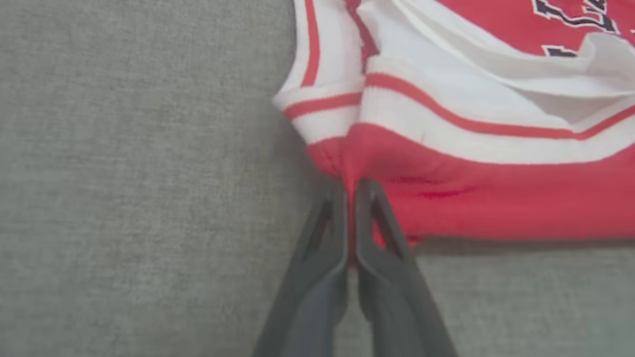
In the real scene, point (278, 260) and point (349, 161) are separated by 33 millimetres, point to point.
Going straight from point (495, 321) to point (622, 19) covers 210 millimetres.
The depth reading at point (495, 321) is 128 millimetres.
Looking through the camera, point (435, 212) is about 130 millimetres away.
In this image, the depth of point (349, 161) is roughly 119 millimetres.
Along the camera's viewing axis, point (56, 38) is 139 millimetres out.
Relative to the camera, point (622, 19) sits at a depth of 231 millimetres.
